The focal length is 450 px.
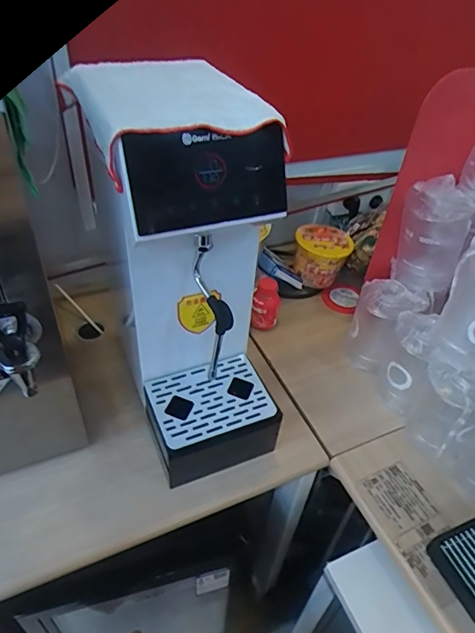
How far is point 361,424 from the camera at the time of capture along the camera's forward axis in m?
0.796

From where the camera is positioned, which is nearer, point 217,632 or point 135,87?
point 135,87

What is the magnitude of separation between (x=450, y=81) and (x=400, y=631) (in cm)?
81.8

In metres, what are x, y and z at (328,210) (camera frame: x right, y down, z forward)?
(0.239, -0.277, 1.180)

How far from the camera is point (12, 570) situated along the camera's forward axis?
58.9 centimetres

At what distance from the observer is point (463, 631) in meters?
0.577

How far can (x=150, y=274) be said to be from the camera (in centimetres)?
56.5

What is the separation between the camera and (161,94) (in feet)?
1.822

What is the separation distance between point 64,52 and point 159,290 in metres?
0.448

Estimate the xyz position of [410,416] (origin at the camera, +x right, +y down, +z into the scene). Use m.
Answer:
(0.300, 0.174, 0.782)

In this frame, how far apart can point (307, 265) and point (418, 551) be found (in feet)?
1.981

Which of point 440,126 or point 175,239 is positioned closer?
point 175,239

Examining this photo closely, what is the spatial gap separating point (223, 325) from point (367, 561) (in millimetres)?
420

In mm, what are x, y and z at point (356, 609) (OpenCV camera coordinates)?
(169, 418, 644)

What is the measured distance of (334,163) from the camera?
3.617 feet

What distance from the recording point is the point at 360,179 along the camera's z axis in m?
1.154

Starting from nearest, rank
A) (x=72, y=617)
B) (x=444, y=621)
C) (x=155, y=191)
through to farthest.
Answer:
1. (x=155, y=191)
2. (x=444, y=621)
3. (x=72, y=617)

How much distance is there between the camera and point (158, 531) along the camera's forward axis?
0.646m

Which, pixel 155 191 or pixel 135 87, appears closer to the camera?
pixel 155 191

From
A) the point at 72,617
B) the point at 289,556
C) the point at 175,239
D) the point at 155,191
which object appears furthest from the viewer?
the point at 289,556

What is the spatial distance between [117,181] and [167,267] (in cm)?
13.8

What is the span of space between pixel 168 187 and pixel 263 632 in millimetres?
1232

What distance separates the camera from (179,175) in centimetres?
46.4
